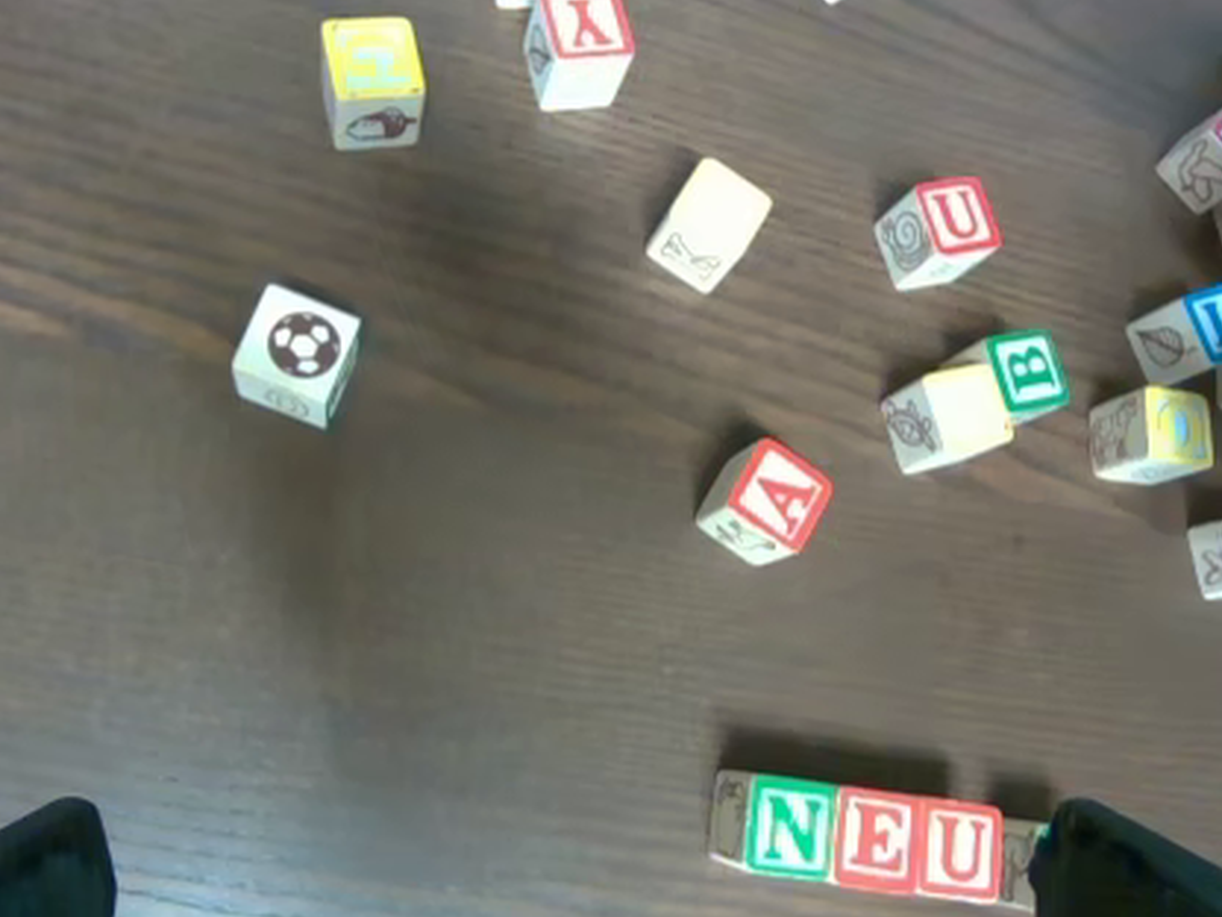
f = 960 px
1. In the image, should the wooden cube @ (697, 242) move up or down to reach the J-marked block @ (371, 57)?
up
2. if the fingers only open to 1 centimetre, is the wooden cube @ (697, 242) too wide for them?
yes
3. Compared with the J-marked block @ (371, 57), is the wooden cube @ (697, 242) further right or left in the photo?
right
